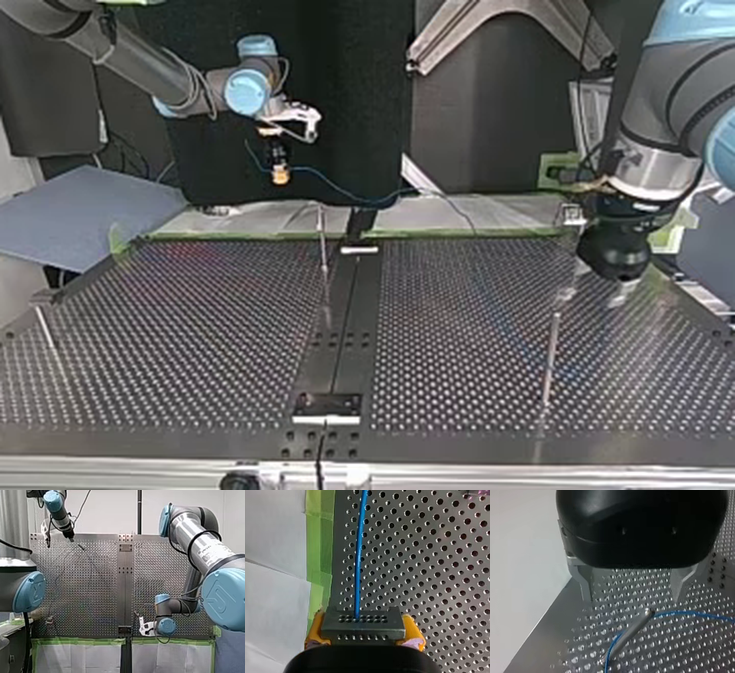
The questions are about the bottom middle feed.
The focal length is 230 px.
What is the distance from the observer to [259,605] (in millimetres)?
501

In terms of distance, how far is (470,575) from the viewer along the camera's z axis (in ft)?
1.095

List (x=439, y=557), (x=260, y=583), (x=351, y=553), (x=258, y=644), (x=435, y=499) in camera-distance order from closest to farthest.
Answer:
(x=435, y=499), (x=439, y=557), (x=351, y=553), (x=260, y=583), (x=258, y=644)

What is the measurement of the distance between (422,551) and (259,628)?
1.347 ft

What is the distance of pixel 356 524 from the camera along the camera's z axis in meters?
0.361

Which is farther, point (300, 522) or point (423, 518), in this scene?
point (300, 522)

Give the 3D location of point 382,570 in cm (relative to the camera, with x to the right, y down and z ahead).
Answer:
(2.4, -1.8, 37.3)

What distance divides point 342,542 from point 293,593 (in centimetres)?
15.4

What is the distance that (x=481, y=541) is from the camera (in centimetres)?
31.6

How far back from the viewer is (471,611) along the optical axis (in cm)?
35.0

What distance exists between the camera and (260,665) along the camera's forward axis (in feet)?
1.884

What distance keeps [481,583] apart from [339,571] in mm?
220

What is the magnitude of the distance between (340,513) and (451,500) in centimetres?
16.3

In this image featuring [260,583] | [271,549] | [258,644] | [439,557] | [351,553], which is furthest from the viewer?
[258,644]

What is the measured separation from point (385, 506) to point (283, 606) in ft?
0.952

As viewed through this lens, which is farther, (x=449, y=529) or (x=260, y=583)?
(x=260, y=583)

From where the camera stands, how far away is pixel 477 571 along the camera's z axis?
330 millimetres

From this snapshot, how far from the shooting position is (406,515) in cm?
33.6

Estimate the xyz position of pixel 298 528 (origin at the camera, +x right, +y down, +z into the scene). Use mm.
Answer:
(-118, -92, 397)

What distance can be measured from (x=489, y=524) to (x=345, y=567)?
0.721ft

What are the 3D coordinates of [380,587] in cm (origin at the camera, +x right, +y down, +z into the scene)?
(2.2, 1.1, 38.6)

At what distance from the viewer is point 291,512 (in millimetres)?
392

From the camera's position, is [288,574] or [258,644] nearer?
[288,574]
